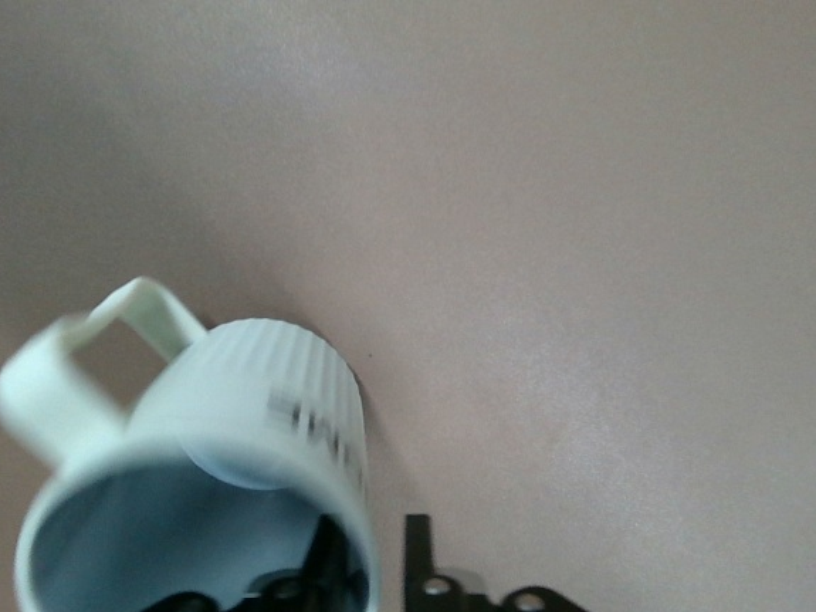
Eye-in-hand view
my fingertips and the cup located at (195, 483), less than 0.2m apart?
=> Yes
